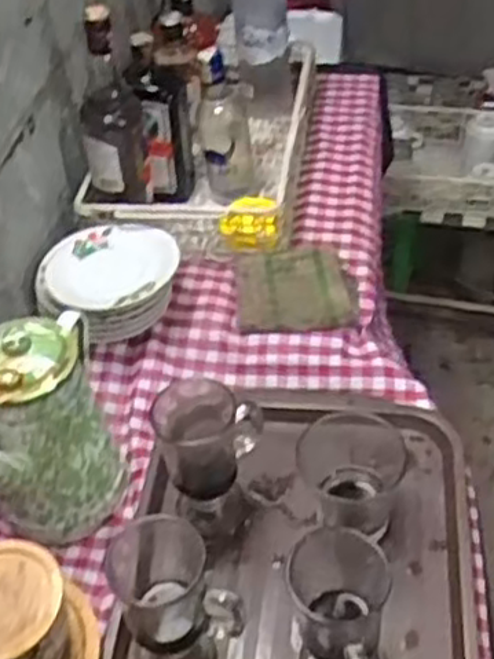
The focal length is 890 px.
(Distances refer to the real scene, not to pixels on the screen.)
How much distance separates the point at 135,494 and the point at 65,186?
1.381 ft

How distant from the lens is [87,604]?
2.612 feet

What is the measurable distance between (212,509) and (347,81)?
72.8 centimetres

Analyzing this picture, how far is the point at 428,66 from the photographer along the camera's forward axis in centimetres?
206.2

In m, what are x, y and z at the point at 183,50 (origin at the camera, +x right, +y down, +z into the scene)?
(-0.085, -0.376, 1.169)

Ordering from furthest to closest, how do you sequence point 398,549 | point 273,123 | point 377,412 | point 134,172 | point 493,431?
point 493,431 > point 273,123 > point 134,172 > point 377,412 > point 398,549

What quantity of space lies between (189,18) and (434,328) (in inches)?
41.74

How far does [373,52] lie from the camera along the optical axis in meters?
2.052

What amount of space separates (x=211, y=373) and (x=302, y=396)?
0.345 feet

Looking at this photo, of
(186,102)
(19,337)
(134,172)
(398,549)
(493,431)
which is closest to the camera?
(19,337)

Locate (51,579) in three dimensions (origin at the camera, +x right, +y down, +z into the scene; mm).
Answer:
(-154, 196, 712)

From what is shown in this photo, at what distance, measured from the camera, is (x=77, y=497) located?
832mm

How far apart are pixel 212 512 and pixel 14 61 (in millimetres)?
503

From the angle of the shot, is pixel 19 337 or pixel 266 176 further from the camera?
pixel 266 176

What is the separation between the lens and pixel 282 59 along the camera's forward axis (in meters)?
1.245

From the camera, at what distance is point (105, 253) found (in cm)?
100.6

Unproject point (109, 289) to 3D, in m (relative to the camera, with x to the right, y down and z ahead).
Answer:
(-0.149, -0.044, 0.958)

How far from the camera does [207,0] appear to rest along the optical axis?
6.476ft

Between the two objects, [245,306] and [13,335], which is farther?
[245,306]

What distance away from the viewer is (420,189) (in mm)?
1662

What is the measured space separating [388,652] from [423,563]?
0.283 feet

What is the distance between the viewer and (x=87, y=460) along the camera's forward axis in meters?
0.813

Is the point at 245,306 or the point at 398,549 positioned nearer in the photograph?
the point at 398,549
